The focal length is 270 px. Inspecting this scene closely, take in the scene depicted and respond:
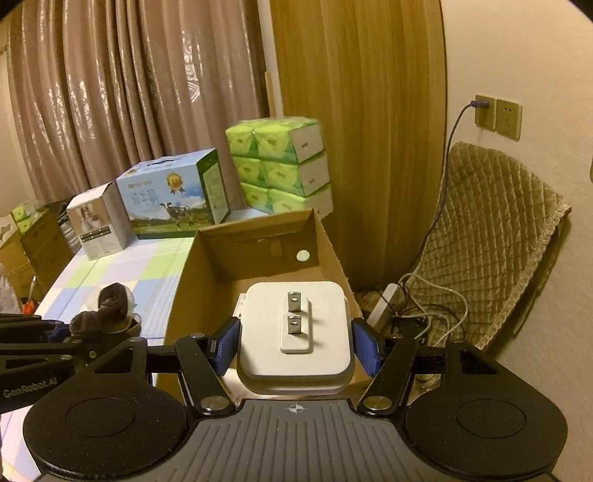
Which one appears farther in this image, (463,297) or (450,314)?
(450,314)

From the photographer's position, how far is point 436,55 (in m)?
0.582

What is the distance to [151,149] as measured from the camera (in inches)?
54.46

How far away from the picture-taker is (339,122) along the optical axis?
691 millimetres

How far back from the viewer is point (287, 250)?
525mm

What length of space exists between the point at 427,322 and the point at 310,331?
2.553 feet

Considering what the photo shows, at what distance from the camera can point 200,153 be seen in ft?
2.162

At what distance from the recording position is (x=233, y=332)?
121mm

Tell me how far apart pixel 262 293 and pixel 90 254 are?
2.667 feet

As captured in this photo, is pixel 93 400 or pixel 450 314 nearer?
pixel 93 400

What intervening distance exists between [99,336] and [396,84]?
84.2 centimetres

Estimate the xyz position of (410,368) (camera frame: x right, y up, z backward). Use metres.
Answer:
(0.034, -0.033, -0.073)

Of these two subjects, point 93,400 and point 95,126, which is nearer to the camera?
point 93,400

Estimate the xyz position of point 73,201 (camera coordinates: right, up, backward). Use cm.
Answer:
(-65.2, 16.4, -61.8)

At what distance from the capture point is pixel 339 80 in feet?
2.052

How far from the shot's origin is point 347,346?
0.115m

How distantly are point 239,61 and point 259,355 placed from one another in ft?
5.125

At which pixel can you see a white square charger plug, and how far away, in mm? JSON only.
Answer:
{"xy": [294, 330], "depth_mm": 119}
